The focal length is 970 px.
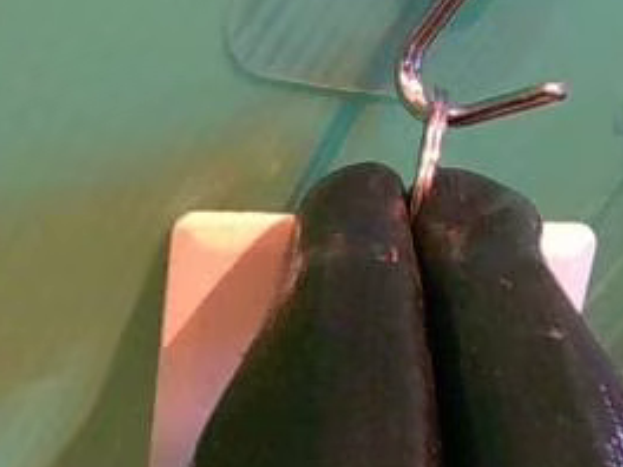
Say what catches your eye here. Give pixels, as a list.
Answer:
- thin metal ring (425, 152)

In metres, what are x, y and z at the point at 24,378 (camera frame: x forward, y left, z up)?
(0.106, 0.031, -0.016)

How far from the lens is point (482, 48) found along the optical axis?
12.4 centimetres

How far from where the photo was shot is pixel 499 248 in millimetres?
84

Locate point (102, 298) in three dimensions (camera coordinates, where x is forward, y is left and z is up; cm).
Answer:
(10.6, 2.3, -0.7)

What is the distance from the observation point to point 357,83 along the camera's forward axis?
0.111 m

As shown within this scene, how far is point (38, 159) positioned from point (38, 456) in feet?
0.141

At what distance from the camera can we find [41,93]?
0.279 ft

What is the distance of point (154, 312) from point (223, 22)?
0.037 meters

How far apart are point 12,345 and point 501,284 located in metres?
0.054

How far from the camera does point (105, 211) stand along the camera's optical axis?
0.099m

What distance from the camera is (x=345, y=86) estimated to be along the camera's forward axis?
0.360ft

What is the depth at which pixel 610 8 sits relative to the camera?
0.143 m

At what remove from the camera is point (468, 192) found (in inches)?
3.87

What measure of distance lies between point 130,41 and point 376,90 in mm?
36
